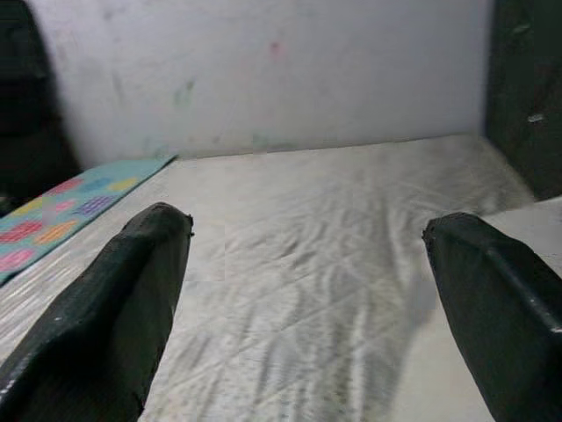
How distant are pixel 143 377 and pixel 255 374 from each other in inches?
19.82

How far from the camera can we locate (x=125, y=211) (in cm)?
117.6

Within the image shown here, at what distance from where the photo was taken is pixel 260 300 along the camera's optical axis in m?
0.67

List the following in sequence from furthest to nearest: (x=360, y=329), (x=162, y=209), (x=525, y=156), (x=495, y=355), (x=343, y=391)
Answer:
(x=525, y=156), (x=360, y=329), (x=343, y=391), (x=162, y=209), (x=495, y=355)

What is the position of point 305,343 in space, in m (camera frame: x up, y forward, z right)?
(-0.214, 0.563, 0.039)

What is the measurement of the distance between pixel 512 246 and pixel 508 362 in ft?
0.07

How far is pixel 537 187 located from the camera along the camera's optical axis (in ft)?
2.58

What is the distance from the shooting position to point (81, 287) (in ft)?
0.20

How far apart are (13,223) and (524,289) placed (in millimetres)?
1546

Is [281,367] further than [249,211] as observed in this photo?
No

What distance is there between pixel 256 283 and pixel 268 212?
29.7 centimetres

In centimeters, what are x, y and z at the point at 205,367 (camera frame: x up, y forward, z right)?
(-24.7, 55.4, -11.7)

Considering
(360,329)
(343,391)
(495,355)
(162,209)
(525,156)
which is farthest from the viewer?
(525,156)

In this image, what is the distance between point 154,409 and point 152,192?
2.939 feet

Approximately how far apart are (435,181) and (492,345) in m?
0.96

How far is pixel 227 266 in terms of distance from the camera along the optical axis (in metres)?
0.78

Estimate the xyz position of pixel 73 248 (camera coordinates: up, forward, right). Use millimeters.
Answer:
(-117, 1004, -580)

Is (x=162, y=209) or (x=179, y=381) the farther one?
(x=179, y=381)

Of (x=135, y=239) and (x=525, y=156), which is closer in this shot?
(x=135, y=239)

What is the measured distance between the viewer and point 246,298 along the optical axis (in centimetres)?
68.0

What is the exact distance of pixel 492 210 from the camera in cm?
80.1

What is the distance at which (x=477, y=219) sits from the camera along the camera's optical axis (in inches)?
3.54

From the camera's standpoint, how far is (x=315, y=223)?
2.894 ft
